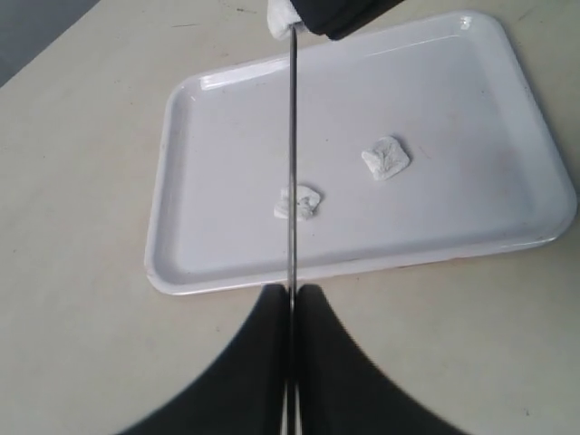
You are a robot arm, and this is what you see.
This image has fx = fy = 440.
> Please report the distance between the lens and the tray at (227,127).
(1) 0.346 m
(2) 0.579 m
1
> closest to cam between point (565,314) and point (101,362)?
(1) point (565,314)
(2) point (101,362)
1
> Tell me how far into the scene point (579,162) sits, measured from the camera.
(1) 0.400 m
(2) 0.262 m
2
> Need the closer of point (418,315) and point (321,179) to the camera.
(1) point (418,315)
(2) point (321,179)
1
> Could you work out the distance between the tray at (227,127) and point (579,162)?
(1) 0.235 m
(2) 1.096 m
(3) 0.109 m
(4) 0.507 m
1
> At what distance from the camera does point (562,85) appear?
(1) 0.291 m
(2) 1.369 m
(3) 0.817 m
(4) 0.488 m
1
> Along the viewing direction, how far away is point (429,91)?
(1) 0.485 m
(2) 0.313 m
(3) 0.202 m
2
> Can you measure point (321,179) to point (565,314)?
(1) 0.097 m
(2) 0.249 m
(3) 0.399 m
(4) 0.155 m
4
